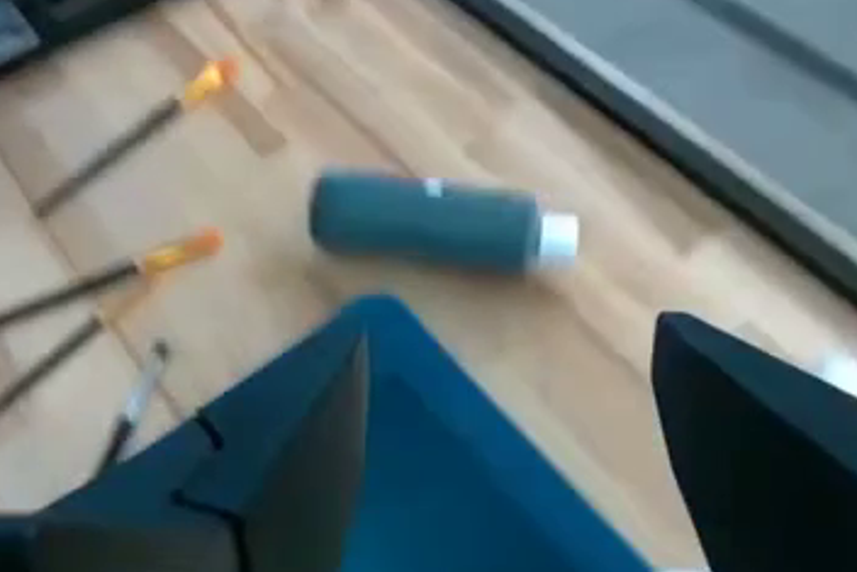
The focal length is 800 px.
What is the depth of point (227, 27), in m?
0.642
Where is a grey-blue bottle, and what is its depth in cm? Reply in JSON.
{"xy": [434, 222], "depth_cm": 47.6}
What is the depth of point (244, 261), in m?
0.510
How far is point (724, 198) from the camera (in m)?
0.524
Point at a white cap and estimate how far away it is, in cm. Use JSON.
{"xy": [558, 225], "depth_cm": 47.7}
